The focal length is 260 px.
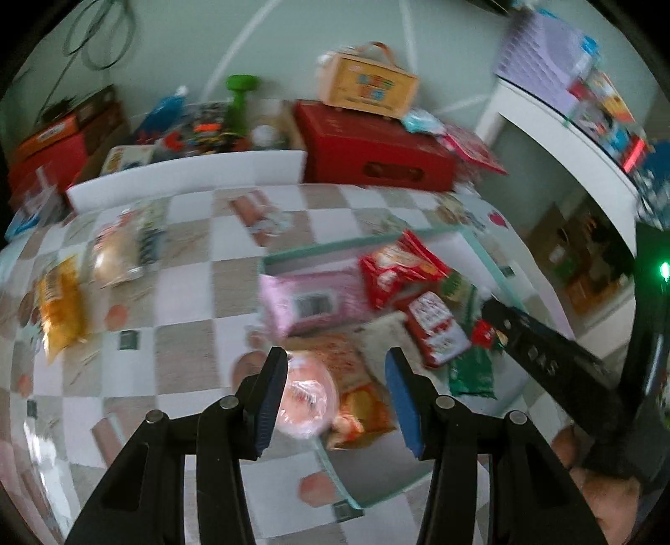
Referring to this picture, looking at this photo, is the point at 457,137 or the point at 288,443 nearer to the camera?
the point at 288,443

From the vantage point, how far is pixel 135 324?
193 mm

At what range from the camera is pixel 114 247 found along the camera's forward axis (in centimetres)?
18.0

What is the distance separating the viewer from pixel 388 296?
0.25 metres

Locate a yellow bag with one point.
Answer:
(59, 310)

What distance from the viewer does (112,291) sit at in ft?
0.66

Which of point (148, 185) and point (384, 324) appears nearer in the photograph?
point (384, 324)

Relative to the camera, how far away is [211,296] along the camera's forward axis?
0.23 m

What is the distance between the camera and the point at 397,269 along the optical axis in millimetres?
234

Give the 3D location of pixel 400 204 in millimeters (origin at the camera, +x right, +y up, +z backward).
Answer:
(104, 132, -379)

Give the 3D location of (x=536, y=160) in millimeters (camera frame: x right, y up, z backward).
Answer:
(956, 603, -820)

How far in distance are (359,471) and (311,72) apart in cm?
72.7

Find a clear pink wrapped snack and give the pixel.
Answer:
(308, 398)

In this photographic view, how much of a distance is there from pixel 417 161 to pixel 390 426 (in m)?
0.49

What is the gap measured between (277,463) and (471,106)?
0.98m

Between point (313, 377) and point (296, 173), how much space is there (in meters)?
0.32

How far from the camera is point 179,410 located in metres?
0.17

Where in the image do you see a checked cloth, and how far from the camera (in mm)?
(189,344), 201 mm

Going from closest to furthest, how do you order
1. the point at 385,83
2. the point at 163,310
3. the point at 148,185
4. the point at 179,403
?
the point at 179,403 < the point at 163,310 < the point at 148,185 < the point at 385,83

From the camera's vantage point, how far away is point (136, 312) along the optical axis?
20.0 centimetres
